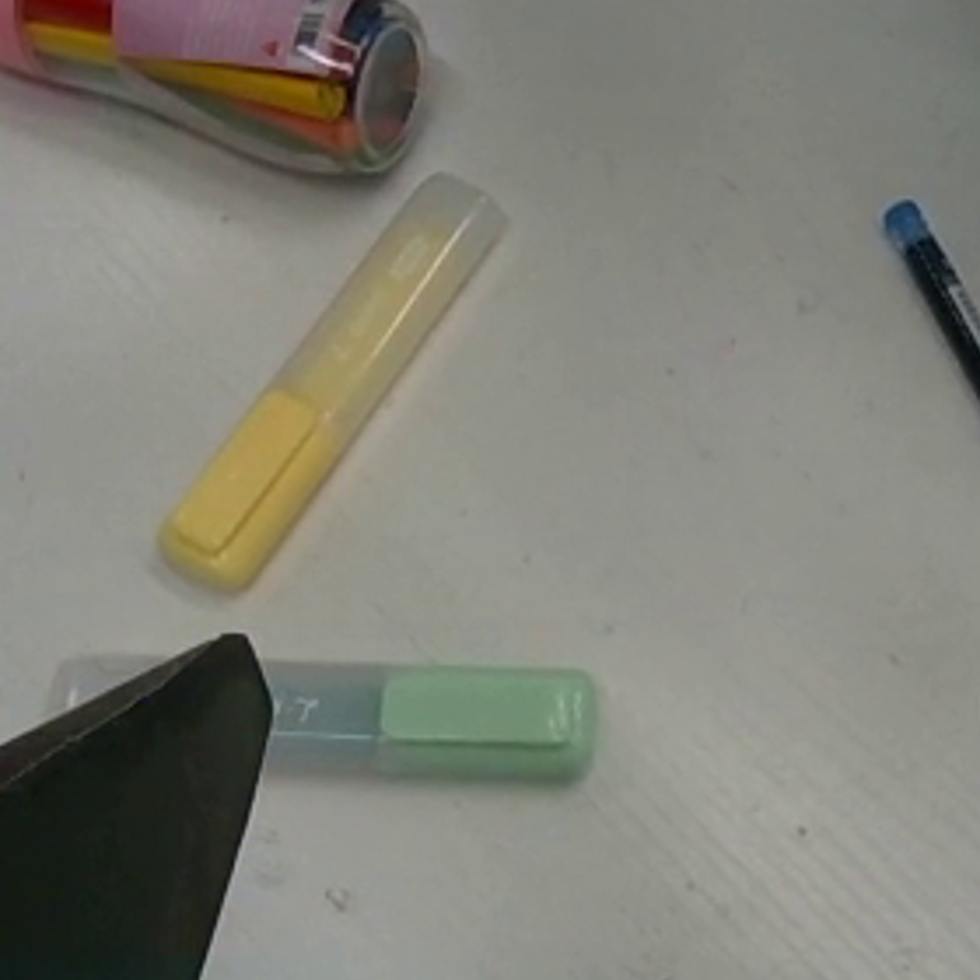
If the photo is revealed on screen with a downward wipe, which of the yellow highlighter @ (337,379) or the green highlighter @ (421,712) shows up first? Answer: the yellow highlighter
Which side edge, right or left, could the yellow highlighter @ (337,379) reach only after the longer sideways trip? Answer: right
